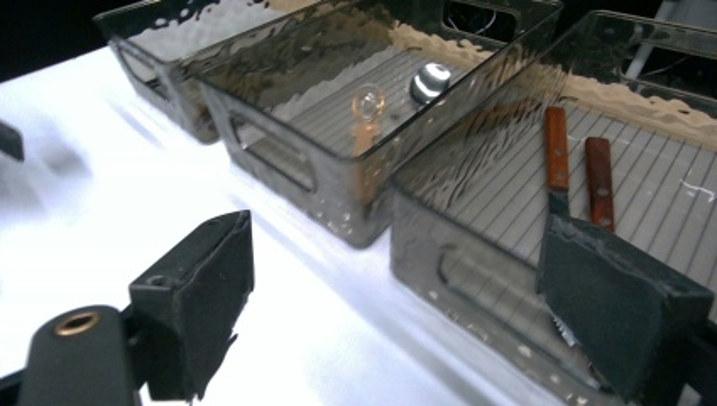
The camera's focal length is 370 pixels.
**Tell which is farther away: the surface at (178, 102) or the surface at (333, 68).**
the surface at (333, 68)

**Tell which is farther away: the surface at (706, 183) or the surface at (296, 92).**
the surface at (296, 92)

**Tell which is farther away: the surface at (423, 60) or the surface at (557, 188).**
the surface at (423, 60)

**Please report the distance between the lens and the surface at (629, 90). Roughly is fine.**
300 mm

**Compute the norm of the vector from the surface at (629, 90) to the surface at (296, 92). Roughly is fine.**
283 mm

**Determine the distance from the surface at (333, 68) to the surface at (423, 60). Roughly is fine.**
107 mm

